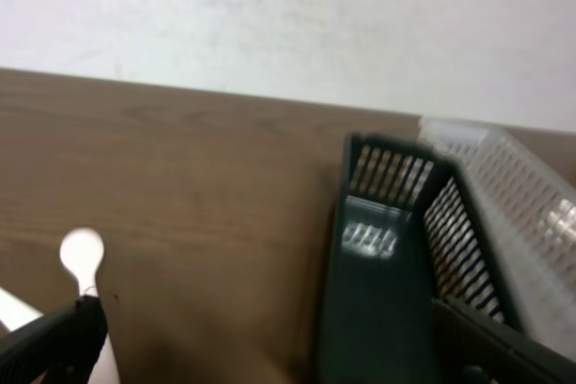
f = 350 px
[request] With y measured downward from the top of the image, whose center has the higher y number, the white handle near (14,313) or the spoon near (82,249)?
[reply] The white handle
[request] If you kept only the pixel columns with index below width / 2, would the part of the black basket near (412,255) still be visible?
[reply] No
